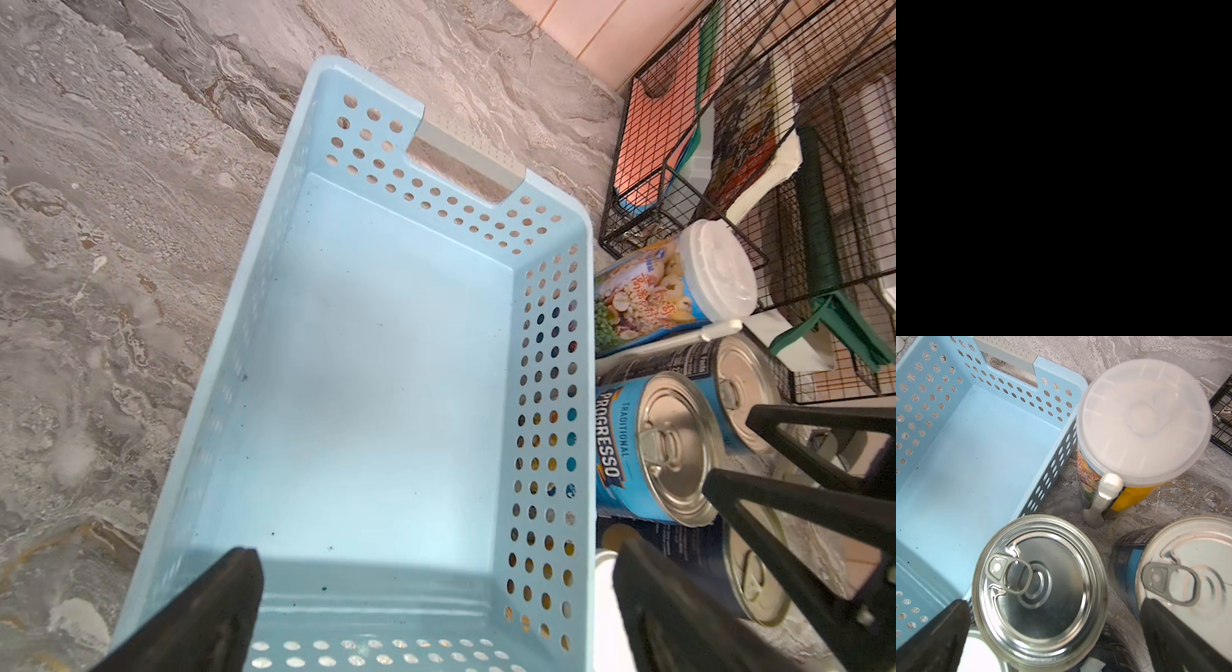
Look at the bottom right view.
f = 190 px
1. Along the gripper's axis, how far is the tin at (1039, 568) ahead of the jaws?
Around 0.021 meters forward.
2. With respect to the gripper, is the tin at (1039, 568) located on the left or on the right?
From what I can see, left.
